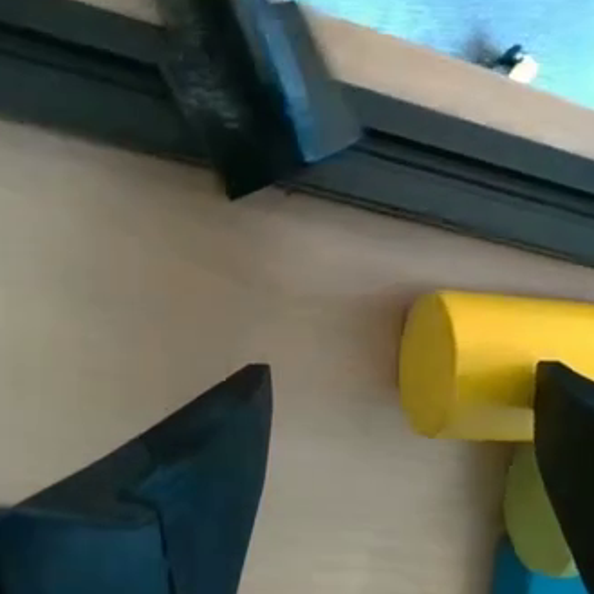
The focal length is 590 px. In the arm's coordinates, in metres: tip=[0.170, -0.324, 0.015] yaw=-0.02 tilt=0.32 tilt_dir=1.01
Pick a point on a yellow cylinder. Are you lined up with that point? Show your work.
Yellow cylinder: at (540, 336)
Going straight down, the gripper lands at: (366, 371)
Error right in the picture ≈ 0.027 m
Error up in the picture ≈ 0.012 m
Picture right, in the arm's axes = (cos(yaw), sin(yaw)) = (cos(-0.02), sin(-0.02)) = (1.000, -0.020)
Picture up, in the arm's axes = (-sin(yaw), cos(yaw)) = (0.020, 1.000)
Move = error right · picture right + error up · picture up = 0.027 · (1.000, -0.020) + 0.012 · (0.020, 1.000) = (0.027, 0.011) m
New position = tip + move = (0.170, -0.324) + (0.027, 0.011) = (0.197, -0.313) m
Distance to move = √(0.027² + 0.011²) = 0.029 m
Lined up (within 0.02 m)? 0.029 ≥ 0.02, so no
